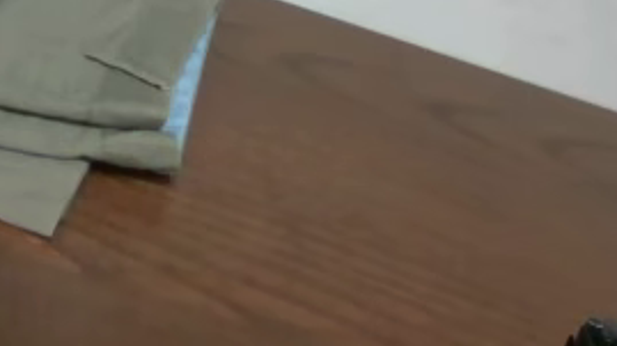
Is point 588,56 farther from the camera than point 207,257, or is it the other way around?

point 588,56

Next: point 76,276 or point 418,175, which is closer to the camera?

point 76,276

Point 152,42 vs point 221,310: is the first one nearer the camera? Yes or no?

No

What's the depth to point 143,282 (mm)? A rough figure will do. Leave out the unit.

322

